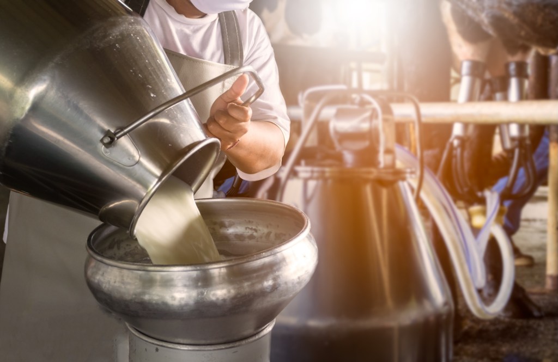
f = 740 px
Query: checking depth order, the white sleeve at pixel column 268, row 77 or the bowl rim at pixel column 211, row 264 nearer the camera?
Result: The bowl rim.
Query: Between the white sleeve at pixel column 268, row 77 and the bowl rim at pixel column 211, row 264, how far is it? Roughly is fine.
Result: About 63 centimetres.
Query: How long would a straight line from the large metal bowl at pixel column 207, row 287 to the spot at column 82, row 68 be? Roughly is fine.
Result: About 34 centimetres.
